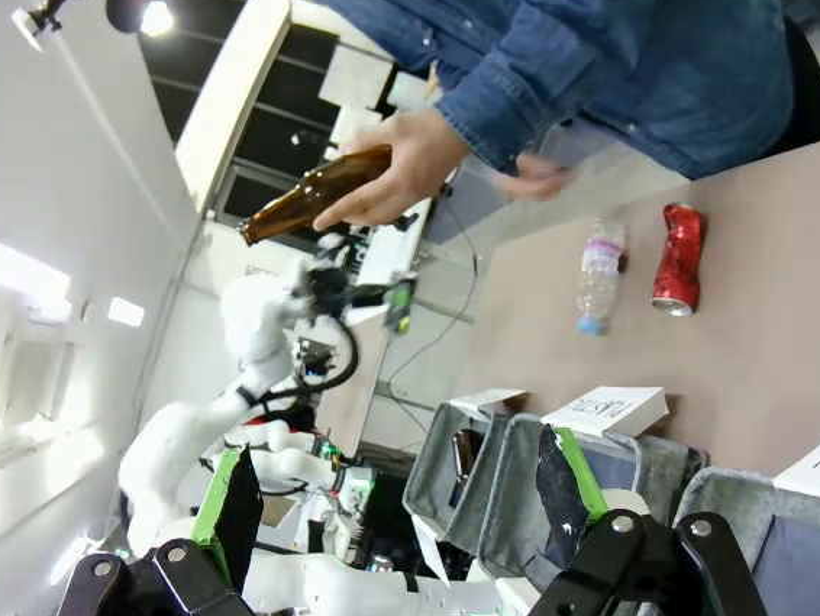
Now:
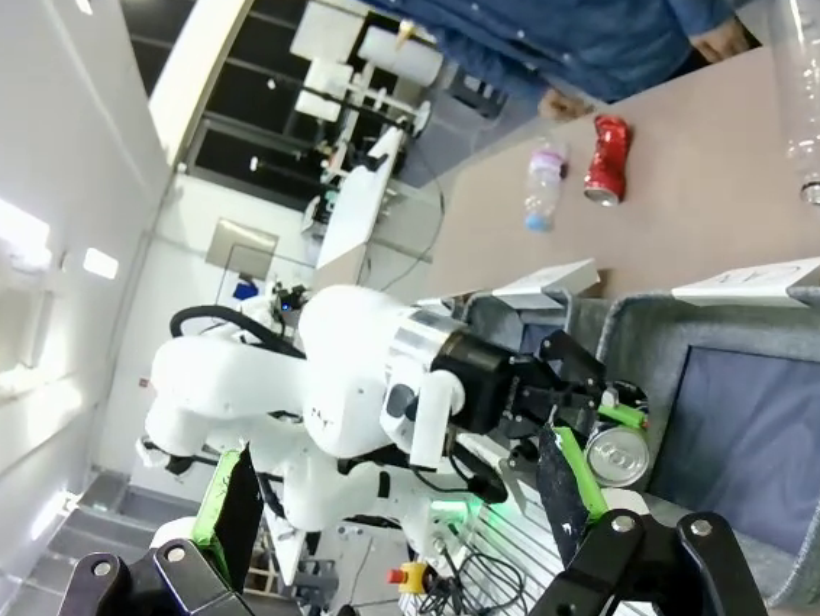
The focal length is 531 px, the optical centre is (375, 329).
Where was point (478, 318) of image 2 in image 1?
[522, 438]
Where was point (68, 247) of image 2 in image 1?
[90, 297]
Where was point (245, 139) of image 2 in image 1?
[274, 187]
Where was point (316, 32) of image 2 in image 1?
[345, 77]
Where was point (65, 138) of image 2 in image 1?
[86, 187]
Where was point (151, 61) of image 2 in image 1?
[178, 105]
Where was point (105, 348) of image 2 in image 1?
[129, 396]
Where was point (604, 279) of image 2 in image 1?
[674, 408]
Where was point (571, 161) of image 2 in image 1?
[631, 251]
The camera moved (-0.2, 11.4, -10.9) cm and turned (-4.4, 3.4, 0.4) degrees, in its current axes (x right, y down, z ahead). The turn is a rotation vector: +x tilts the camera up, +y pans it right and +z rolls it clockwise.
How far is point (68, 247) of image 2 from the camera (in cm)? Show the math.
Same point in image 1: (90, 297)
Lens distortion: too large to triangulate
Depth by eye ≈ 321.7 cm
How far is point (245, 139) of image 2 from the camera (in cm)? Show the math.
Same point in image 1: (274, 187)
Lens distortion: too large to triangulate
Depth by eye ≈ 499.1 cm
